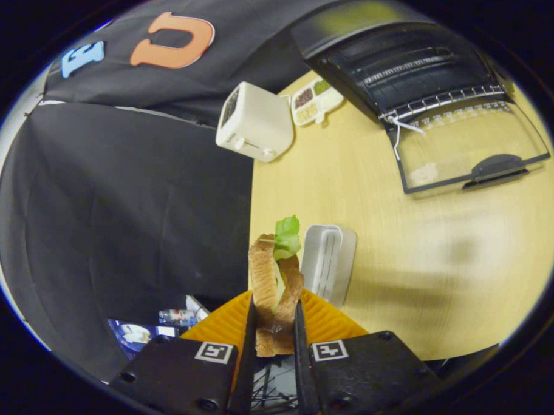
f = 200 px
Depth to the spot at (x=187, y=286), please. Looks like 77.6 centimetres.
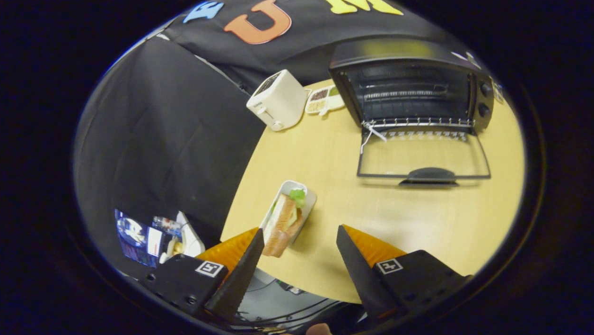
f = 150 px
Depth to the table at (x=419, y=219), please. Looks like 17.1 centimetres.
